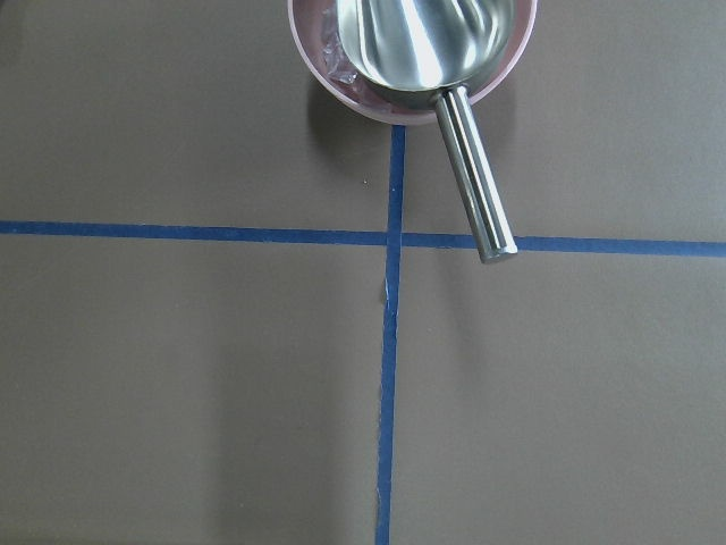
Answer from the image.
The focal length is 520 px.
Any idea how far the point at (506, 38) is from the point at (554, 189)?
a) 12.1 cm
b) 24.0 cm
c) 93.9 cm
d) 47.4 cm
a) 12.1 cm
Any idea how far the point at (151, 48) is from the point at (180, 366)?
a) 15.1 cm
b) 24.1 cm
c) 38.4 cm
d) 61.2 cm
b) 24.1 cm
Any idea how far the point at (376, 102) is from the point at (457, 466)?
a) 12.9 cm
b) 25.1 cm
b) 25.1 cm
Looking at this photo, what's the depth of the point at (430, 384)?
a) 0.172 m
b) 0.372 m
b) 0.372 m
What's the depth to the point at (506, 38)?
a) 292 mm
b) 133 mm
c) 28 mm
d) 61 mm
a) 292 mm
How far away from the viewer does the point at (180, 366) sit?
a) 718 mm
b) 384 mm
b) 384 mm
